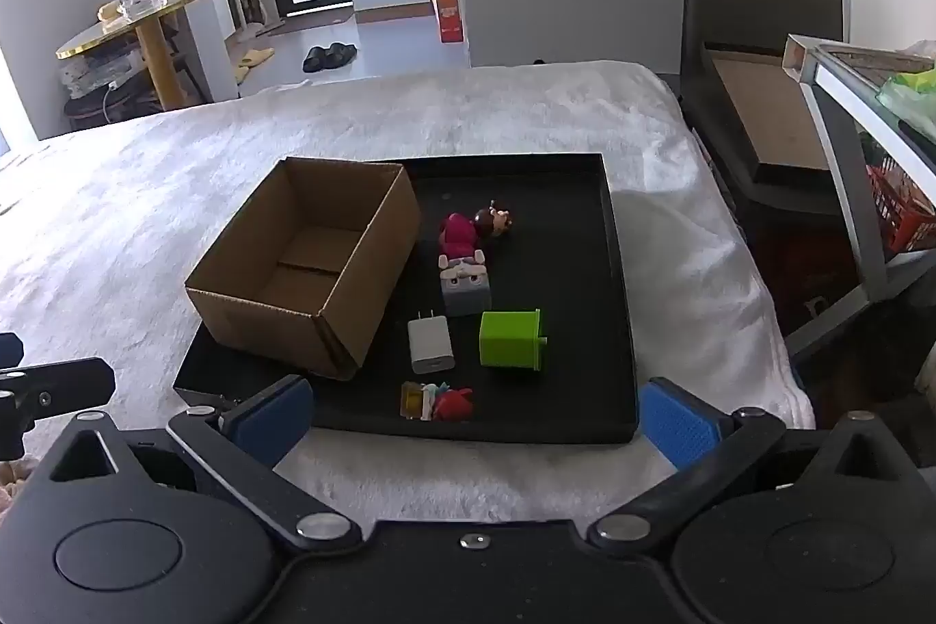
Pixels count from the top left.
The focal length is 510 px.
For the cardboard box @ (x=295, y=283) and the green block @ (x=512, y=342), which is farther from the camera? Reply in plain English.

My answer is the cardboard box.

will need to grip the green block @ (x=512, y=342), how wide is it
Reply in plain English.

About 0.051 m across.

